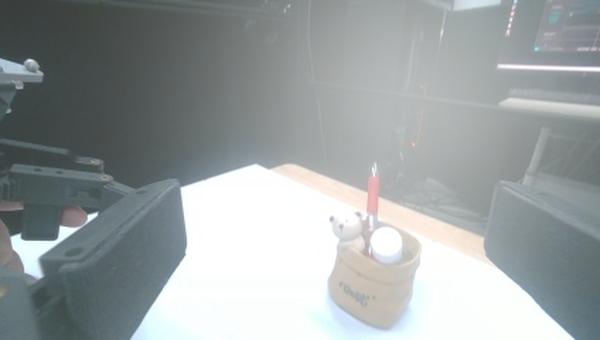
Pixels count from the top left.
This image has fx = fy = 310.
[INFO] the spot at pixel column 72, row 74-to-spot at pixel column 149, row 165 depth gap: 24.0 cm
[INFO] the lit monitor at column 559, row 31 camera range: 122.3 cm
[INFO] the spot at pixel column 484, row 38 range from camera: 165.3 cm
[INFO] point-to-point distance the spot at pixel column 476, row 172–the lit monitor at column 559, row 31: 74.5 cm
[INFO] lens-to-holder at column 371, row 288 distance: 27.5 cm
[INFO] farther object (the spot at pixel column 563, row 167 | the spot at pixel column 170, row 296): the spot at pixel column 563, row 167
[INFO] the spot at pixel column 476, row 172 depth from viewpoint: 170.6 cm
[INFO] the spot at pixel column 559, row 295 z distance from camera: 6.7 cm
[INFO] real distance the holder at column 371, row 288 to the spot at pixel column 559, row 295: 22.2 cm
